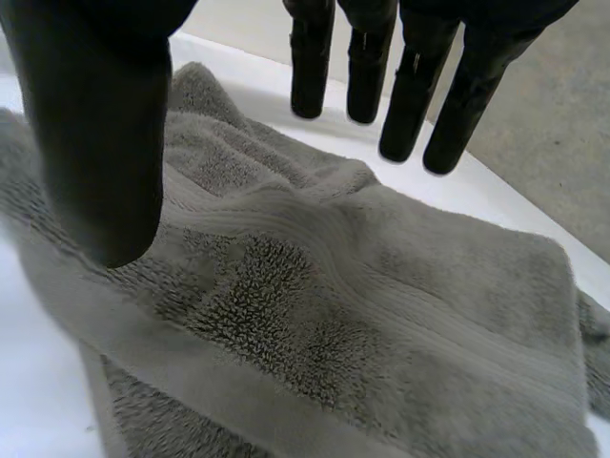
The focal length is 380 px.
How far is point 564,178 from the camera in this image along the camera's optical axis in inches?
24.19

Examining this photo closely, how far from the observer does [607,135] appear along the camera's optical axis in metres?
0.57

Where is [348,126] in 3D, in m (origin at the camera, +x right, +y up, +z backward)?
(0.067, 0.143, -0.543)

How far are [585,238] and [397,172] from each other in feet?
1.14

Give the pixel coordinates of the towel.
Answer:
(334,316)

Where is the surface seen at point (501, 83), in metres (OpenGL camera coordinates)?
(0.381, 0.271, -0.708)

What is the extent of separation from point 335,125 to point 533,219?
0.35 m

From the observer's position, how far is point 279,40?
68.0 cm

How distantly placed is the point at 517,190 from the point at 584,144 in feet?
0.40

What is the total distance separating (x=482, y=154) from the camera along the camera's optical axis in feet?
2.41

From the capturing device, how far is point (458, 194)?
52.5 centimetres

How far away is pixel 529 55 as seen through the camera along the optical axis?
0.67 meters

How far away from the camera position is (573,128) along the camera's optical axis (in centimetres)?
60.7

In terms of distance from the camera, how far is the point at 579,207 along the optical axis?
0.60 m

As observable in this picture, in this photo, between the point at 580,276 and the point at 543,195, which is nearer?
the point at 580,276

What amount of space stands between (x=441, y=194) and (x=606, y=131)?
0.31 metres
